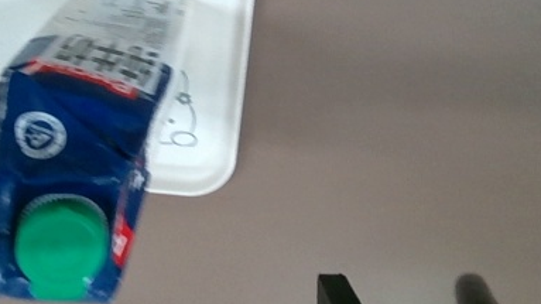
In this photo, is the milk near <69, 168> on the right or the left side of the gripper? left
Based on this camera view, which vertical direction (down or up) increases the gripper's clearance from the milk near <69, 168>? down
